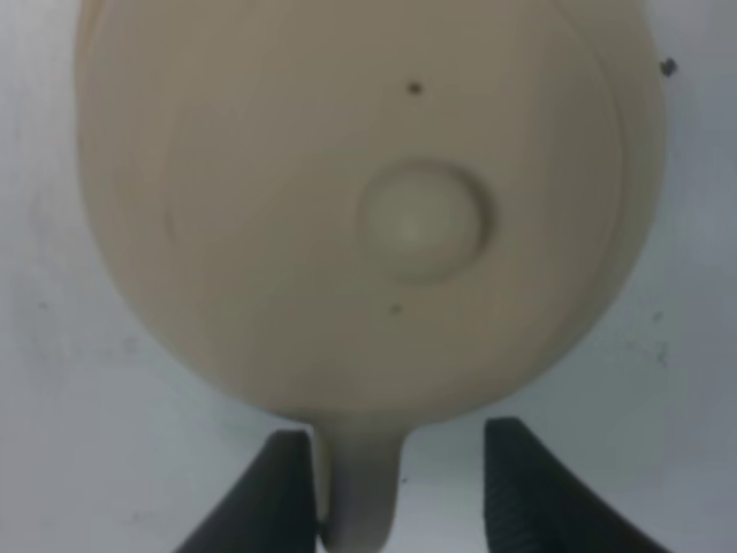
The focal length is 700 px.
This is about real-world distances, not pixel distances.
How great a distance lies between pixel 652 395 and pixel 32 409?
156 millimetres

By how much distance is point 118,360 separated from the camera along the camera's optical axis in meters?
0.166

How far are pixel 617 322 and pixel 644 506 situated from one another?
61mm

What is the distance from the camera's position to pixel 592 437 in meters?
0.190

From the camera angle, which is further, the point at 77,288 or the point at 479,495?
the point at 77,288

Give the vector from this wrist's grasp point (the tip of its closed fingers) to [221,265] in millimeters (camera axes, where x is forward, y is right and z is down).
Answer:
(4, -29, -32)

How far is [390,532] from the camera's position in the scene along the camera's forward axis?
0.639ft

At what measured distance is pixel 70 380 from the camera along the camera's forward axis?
0.167 meters

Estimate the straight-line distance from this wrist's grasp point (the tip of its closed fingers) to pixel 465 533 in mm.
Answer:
92

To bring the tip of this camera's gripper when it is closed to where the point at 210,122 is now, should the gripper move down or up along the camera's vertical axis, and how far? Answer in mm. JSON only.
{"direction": "up", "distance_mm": 56}

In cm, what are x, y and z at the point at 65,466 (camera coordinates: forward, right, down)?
(17.6, -7.6, 4.7)

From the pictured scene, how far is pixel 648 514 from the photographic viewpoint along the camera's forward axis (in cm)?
20.3

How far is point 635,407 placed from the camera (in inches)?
7.38

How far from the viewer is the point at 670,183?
163mm

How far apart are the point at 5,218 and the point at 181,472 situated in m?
0.075

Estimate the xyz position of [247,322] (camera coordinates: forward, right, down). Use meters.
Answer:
(0.129, -0.023, 0.008)

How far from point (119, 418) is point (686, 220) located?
0.144m

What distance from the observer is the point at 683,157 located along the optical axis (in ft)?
0.529

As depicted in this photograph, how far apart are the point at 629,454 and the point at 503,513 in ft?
0.383

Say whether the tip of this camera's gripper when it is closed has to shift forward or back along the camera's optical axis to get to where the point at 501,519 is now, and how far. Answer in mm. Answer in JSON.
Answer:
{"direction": "back", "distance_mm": 27}

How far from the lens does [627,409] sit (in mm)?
188

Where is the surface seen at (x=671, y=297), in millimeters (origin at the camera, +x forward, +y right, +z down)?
(176, 75, 5)

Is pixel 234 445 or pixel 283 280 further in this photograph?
pixel 234 445
